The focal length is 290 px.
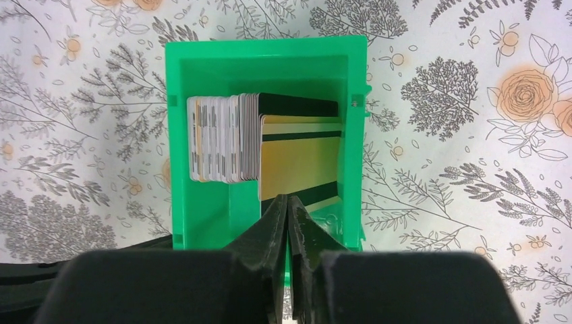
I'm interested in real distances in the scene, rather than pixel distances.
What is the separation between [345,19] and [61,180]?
12.15 inches

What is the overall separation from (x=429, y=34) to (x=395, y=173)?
0.111m

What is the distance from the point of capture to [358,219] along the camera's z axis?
0.173 m

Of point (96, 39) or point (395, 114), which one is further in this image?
point (96, 39)

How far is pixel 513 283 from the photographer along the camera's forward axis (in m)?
0.238

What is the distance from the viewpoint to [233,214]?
0.870ft

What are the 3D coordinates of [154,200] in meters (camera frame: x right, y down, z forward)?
(-0.128, 0.034, 0.277)

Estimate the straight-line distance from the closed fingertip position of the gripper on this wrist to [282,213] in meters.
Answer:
0.035

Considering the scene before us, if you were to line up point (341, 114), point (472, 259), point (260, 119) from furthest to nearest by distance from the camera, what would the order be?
1. point (341, 114)
2. point (260, 119)
3. point (472, 259)

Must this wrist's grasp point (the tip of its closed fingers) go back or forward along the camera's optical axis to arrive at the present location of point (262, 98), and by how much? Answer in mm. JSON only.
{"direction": "forward", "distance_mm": 25}

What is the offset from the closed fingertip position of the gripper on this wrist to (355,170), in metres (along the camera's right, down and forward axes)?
(0.039, -0.015, 0.018)

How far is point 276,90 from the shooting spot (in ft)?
0.768

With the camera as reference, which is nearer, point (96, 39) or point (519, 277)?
point (519, 277)

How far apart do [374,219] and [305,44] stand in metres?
0.157

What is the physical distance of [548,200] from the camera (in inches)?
8.90

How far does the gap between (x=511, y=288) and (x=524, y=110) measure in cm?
14.5

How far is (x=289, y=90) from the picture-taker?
0.759ft

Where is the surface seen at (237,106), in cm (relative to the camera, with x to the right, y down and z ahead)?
(-3.1, -3.5, 17.7)

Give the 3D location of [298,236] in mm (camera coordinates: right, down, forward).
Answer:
(3, 22, 90)

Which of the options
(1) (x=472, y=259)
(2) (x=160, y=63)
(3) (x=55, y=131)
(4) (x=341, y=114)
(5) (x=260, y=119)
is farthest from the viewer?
(3) (x=55, y=131)

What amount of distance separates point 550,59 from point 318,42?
18.6 cm

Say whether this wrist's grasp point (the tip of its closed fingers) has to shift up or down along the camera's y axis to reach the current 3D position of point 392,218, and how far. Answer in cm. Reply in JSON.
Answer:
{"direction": "down", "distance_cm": 2.6}

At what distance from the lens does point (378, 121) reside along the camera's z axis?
237mm

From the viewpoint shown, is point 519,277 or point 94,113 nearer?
point 519,277

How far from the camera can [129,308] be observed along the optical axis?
30mm

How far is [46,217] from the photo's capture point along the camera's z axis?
299 millimetres

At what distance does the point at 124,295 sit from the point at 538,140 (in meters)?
0.285
